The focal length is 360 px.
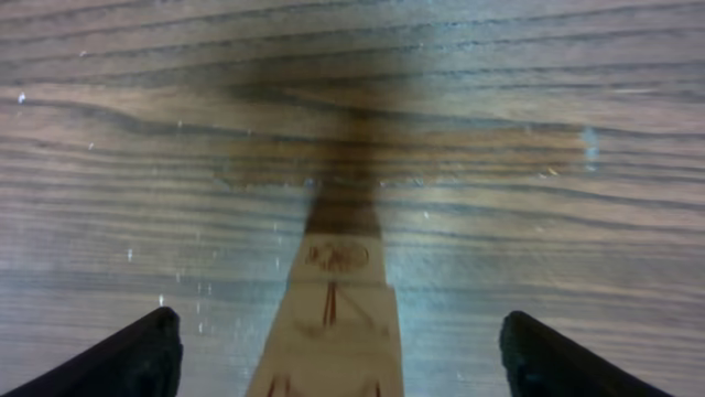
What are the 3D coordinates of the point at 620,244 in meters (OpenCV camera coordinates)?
(0.099, 0.017, 0.128)

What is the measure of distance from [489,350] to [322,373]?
10.2cm

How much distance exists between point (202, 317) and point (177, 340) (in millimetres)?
57

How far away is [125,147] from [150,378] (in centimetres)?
8.1

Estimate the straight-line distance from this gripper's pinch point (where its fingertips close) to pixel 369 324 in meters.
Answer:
0.011

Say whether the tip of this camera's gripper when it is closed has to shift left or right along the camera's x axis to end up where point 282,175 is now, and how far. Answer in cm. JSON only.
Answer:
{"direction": "left", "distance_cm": 2.3}

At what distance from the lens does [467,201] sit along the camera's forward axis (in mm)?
126

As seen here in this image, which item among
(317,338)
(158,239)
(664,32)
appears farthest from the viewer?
(158,239)

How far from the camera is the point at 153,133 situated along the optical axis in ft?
0.405

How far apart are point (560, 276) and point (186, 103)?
0.486 feet

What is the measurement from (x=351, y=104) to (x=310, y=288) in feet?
0.195

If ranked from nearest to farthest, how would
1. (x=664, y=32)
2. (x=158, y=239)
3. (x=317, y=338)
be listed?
1. (x=317, y=338)
2. (x=664, y=32)
3. (x=158, y=239)

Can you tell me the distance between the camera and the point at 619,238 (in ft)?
0.419

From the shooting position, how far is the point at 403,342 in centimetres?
14.8

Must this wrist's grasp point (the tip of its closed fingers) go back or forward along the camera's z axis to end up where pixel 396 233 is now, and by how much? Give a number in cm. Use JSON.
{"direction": "forward", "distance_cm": 3.7}

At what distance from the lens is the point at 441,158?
0.398 feet

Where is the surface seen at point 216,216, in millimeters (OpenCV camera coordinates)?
(-49, 7, 133)

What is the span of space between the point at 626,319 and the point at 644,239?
3.5cm

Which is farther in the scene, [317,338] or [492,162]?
[492,162]

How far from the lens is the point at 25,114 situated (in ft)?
0.405

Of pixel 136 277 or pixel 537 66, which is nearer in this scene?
pixel 537 66

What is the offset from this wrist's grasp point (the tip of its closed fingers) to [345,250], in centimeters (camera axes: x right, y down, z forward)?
(-0.1, -1.6, 2.8)

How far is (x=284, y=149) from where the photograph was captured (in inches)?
4.84

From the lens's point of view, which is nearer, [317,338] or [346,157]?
[317,338]

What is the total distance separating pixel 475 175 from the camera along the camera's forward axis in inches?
4.83

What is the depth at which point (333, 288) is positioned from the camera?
0.329 ft

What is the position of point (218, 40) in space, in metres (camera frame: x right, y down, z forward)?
(-0.041, -0.049, 0.112)
